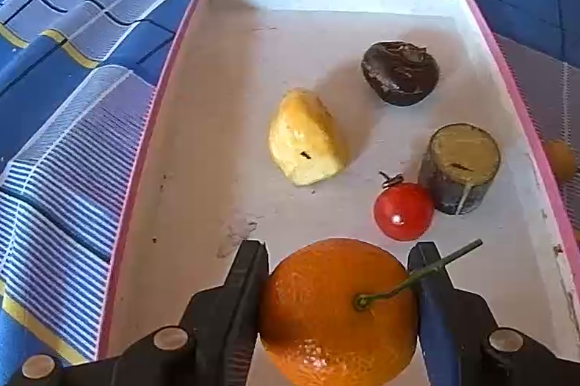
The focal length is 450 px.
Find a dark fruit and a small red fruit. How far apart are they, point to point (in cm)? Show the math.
Dark fruit: at (400, 73), depth ≈ 24.5 cm
Small red fruit: at (402, 212), depth ≈ 18.6 cm
Difference in the image plane ≈ 6.7 cm
Depth difference = 24.5 − 18.6 = 5.9 cm
Distance = √(difference in the image plane² + depth difference²) = √(6.7² + 5.9²) = 8.9 cm
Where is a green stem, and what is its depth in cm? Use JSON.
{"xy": [419, 275], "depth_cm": 9.6}
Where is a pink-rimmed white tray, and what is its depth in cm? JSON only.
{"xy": [468, 75], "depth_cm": 27.8}
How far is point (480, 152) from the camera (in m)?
0.203
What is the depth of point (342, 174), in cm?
22.4
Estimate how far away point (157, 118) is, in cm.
21.1
